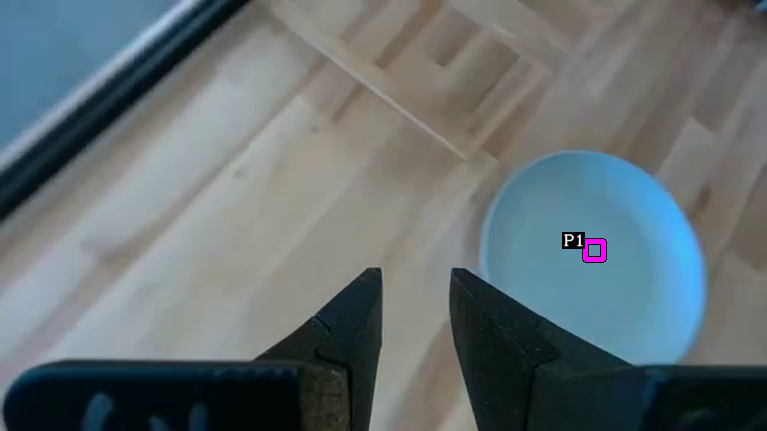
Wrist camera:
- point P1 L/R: Right
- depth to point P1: 348 millimetres
